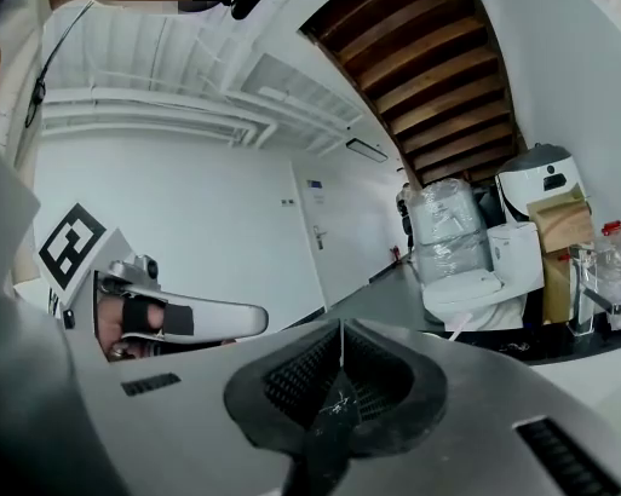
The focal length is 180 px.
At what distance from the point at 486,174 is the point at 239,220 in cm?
307.2

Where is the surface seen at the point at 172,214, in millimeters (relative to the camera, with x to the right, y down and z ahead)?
(-1331, -283, 1568)

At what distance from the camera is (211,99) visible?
1543mm

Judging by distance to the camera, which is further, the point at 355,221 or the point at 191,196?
the point at 355,221

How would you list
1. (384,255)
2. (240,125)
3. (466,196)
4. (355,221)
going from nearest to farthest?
(466,196)
(240,125)
(355,221)
(384,255)

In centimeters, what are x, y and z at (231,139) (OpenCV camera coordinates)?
(-96.9, -124.3, 189.9)

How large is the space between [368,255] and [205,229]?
2669 mm

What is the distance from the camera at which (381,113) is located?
1410mm

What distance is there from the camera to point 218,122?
161.6 cm

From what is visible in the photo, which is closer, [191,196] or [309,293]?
[191,196]

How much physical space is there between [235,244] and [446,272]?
1969mm

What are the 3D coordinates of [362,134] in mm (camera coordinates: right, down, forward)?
(926, -2111, 2920)

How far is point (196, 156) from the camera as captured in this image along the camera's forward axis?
1742 millimetres

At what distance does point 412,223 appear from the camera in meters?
1.38

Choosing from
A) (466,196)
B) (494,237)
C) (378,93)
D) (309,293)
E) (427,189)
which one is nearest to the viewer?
(494,237)

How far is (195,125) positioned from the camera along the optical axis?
166.9 centimetres

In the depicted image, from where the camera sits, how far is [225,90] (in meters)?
1.24

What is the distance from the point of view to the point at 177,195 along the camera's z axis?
1.61m

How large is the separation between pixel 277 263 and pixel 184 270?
99.1 cm

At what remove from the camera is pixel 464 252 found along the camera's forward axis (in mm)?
1033

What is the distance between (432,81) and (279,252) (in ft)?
7.83

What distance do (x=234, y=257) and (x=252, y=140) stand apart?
148.2cm

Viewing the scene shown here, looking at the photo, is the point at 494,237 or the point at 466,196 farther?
the point at 466,196
